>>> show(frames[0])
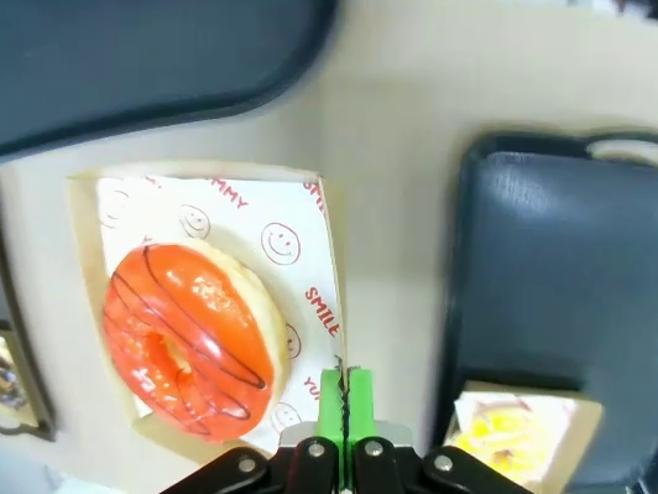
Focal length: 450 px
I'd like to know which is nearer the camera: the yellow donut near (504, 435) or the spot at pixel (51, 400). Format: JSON {"result": "yellow donut near (504, 435)"}
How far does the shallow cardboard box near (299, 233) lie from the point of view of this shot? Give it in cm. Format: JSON {"result_cm": 15.0}
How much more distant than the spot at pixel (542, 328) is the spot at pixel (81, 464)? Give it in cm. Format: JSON {"result_cm": 20.4}
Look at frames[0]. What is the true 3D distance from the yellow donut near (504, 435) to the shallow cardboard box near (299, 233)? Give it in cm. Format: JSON {"result_cm": 29.6}
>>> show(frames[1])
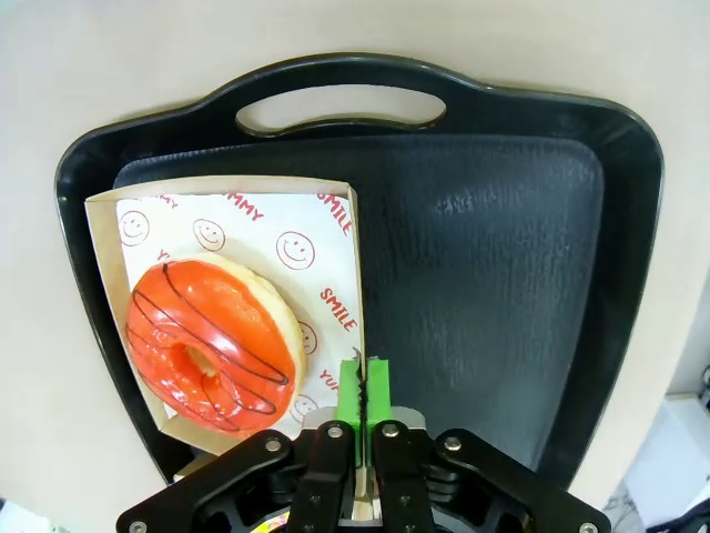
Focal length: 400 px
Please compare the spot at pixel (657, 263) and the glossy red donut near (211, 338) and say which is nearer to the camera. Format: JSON {"result": "glossy red donut near (211, 338)"}
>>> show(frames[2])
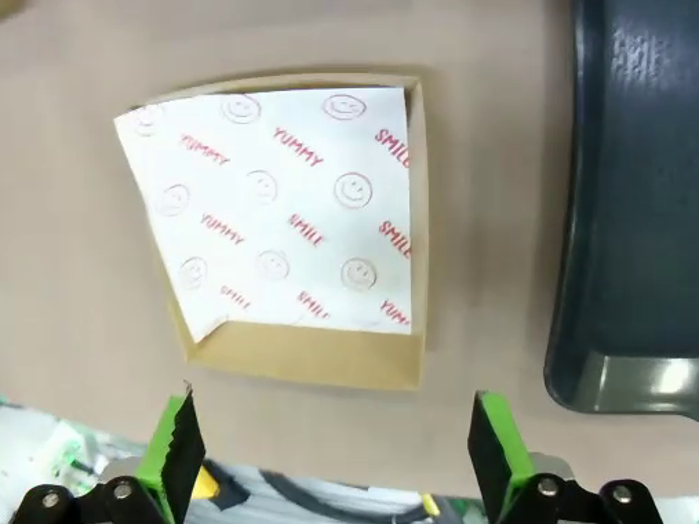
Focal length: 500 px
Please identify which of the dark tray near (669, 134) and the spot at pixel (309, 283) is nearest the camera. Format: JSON {"result": "dark tray near (669, 134)"}
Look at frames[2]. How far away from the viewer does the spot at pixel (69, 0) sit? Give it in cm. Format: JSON {"result_cm": 21.3}
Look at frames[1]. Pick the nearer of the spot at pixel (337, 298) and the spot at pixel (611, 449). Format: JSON {"result": "spot at pixel (337, 298)"}
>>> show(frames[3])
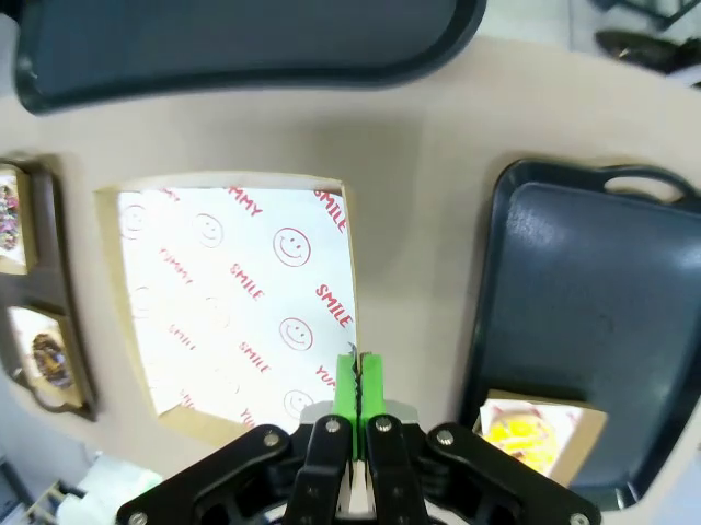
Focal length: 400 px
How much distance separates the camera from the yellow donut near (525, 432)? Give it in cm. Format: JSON {"result_cm": 33.3}
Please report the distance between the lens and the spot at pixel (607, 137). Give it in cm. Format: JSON {"result_cm": 27.7}
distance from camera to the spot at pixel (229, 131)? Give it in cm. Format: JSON {"result_cm": 33.4}
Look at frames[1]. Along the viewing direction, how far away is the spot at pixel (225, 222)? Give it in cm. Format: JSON {"result_cm": 15.2}
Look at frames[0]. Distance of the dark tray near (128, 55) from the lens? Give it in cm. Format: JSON {"result_cm": 33.1}
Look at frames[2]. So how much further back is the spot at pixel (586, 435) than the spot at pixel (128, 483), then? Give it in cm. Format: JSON {"result_cm": 16.6}
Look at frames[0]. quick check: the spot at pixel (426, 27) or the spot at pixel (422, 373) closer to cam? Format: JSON {"result": "spot at pixel (426, 27)"}
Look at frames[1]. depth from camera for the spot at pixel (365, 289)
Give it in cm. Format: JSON {"result_cm": 19.5}
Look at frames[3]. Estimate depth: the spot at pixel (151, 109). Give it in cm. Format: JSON {"result_cm": 34.1}
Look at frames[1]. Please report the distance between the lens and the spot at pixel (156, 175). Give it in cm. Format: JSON {"result_cm": 17.5}
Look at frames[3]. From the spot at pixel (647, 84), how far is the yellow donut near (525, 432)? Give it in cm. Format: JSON {"result_cm": 34.0}
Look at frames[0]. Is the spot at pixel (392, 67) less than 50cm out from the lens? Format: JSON {"result": true}
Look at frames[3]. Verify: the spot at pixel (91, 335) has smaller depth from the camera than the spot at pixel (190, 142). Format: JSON {"result": false}
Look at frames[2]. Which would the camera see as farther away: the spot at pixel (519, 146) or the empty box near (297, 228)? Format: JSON {"result": "empty box near (297, 228)"}
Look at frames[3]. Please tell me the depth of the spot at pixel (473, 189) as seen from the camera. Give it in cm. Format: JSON {"result_cm": 31.4}
